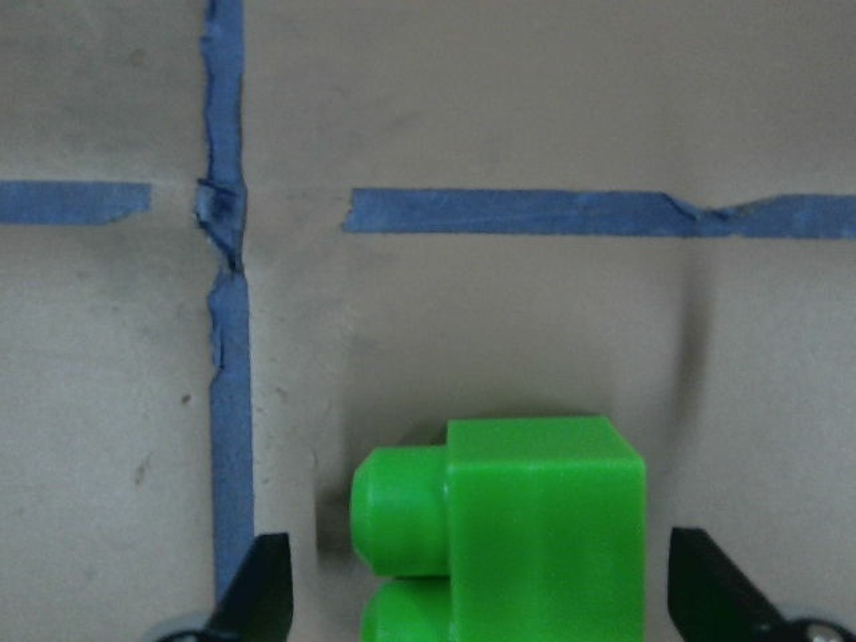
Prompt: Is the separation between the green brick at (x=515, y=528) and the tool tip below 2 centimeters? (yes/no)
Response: No.

